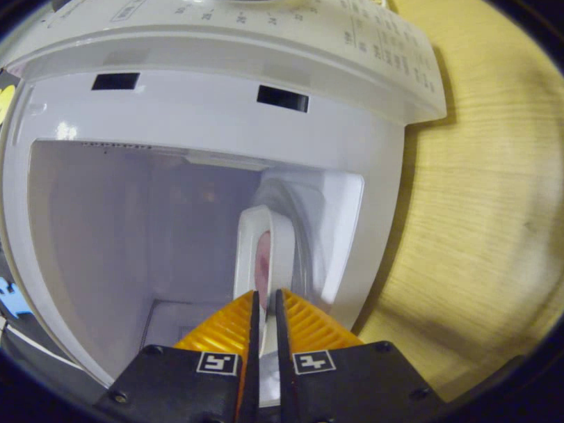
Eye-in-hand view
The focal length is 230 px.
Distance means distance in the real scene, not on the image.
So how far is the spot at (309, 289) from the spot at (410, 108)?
14.8 cm
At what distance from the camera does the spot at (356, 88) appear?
8.3 cm
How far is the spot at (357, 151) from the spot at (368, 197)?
3.1 cm
